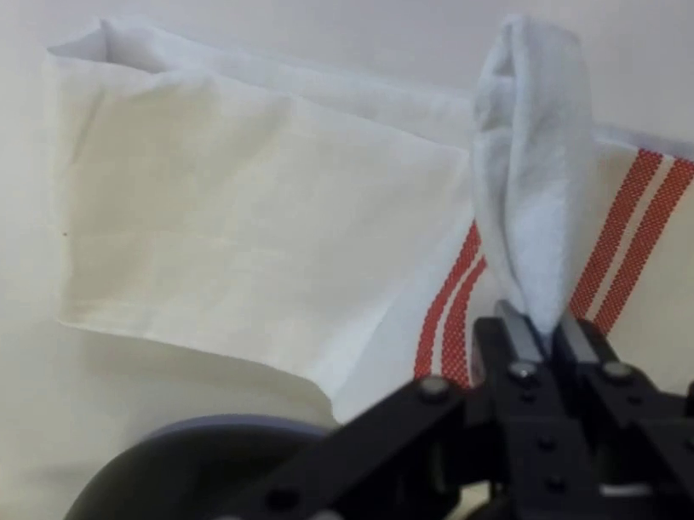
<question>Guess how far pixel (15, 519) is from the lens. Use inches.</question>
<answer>Somewhere near 19.5 inches.</answer>
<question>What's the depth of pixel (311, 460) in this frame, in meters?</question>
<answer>0.101 meters, roughly.</answer>
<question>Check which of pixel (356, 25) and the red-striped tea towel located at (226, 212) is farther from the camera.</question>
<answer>The red-striped tea towel located at (226, 212), I'd say.</answer>
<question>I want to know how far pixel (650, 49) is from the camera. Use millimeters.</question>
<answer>The camera is 219 millimeters from pixel (650, 49).</answer>
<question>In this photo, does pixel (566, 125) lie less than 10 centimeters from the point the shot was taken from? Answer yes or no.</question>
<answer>No.</answer>
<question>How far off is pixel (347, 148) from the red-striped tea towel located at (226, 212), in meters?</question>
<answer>Close to 0.066 meters.</answer>
